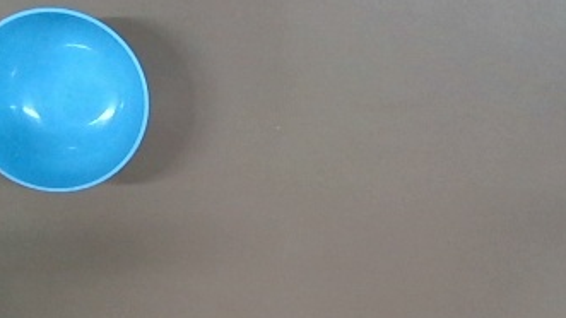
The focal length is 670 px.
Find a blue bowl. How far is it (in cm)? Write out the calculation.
Position in the image: (52, 84)
Edge pixels: (53, 9), (53, 190)
Size in the image = 190 - 9 = 181 px
True size ~ 13.4 cm
Depth = focal length * true size / size in the image = 670 * 13.4 / 181 = 49.6 cm
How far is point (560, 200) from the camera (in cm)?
57.6
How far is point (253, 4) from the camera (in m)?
0.533
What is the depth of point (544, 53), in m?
0.555
